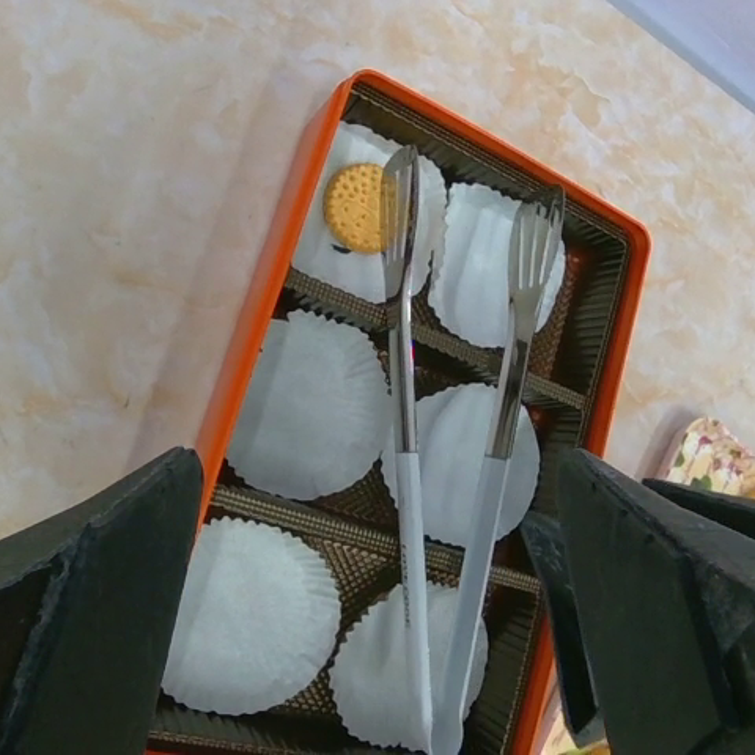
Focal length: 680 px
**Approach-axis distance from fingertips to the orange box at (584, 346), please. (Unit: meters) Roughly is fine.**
0.19 m

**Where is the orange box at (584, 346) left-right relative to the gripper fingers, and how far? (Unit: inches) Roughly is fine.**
Right by 5 in

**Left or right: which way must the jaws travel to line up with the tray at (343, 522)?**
Left

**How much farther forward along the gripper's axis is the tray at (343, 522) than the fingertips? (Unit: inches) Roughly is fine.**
3 in

